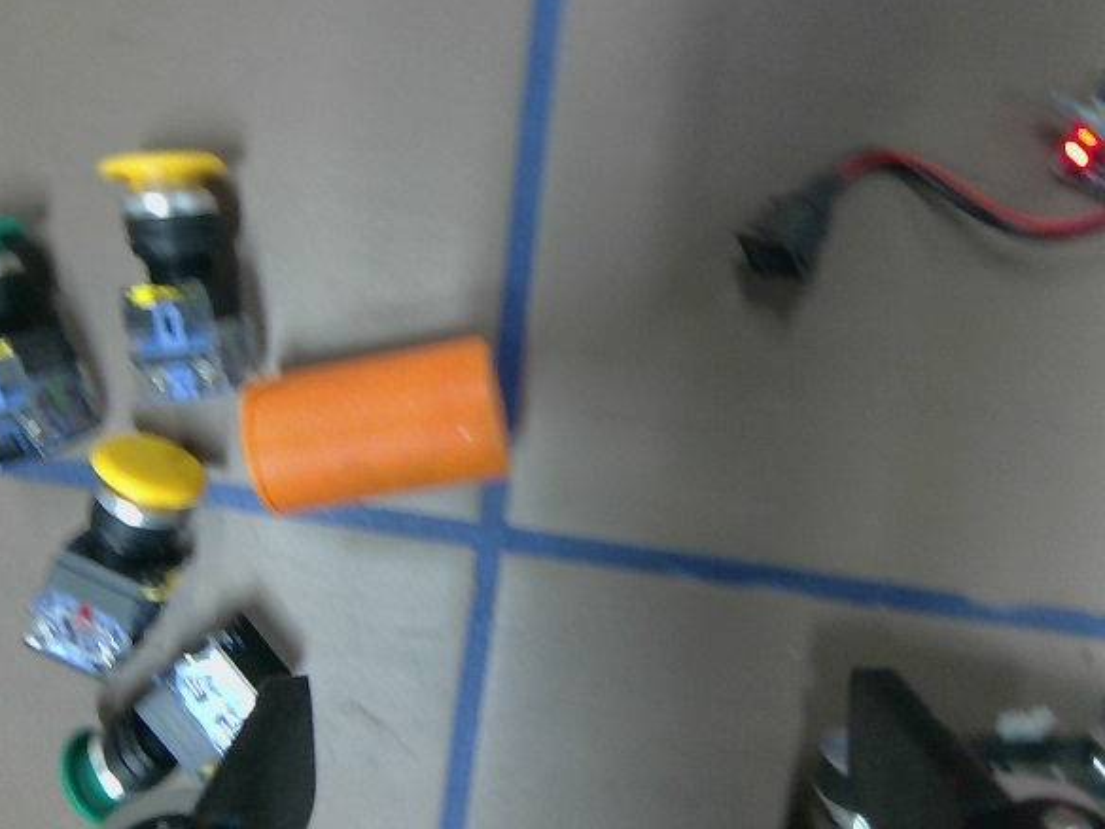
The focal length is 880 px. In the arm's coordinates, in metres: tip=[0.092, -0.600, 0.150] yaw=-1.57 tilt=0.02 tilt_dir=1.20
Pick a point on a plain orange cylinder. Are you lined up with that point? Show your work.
Plain orange cylinder: pixel (405, 421)
Going straight down, the gripper lands at: (550, 488)
Offset right in the image ≈ -0.046 m
Offset up in the image ≈ 0.032 m
Image right, in the arm's axes = (cos(yaw), sin(yaw)) = (cos(-1.57), sin(-1.57)) = (0.001, -1.000)
Image up, in the arm's axes = (-sin(yaw), cos(yaw)) = (1.000, 0.001)
Move = offset right × image right + offset up × image up = -0.046 × (0.001, -1.000) + 0.032 × (1.000, 0.001) = (0.032, 0.046) m
Target = tip + move = (0.092, -0.600) + (0.032, 0.046) = (0.124, -0.554) m
Length of the move = √(0.032² + 0.046²) = 0.056 m
Lined up (within 0.02 m)? 0.056 ≥ 0.02, so no
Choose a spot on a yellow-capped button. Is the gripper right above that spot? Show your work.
Yellow-capped button: pixel (148, 470)
Going straight down, the gripper lands at: (550, 488)
Offset right in the image ≈ -0.136 m
Offset up in the image ≈ 0.015 m
Image right, in the arm's axes = (cos(yaw), sin(yaw)) = (cos(-1.57), sin(-1.57)) = (0.001, -1.000)
Image up, in the arm's axes = (-sin(yaw), cos(yaw)) = (1.000, 0.001)
Move = offset right × image right + offset up × image up = -0.136 × (0.001, -1.000) + 0.015 × (1.000, 0.001) = (0.015, 0.136) m
Target = tip + move = (0.092, -0.600) + (0.015, 0.136) = (0.107, -0.464) m
Length of the move = √(0.015² + 0.136²) = 0.137 m
Lined up (within 0.02 m)? 0.137 ≥ 0.02, so no
